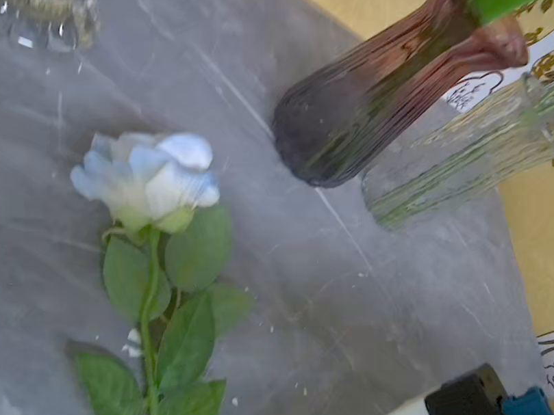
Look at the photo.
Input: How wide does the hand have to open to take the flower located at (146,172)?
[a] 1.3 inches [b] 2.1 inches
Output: b
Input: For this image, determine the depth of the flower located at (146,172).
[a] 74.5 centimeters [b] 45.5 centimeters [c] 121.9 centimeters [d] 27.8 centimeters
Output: d
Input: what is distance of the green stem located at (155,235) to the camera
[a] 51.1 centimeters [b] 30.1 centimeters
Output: b
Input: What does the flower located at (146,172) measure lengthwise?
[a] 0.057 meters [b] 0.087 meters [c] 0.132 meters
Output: b
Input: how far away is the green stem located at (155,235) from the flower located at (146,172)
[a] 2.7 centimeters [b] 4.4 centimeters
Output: b
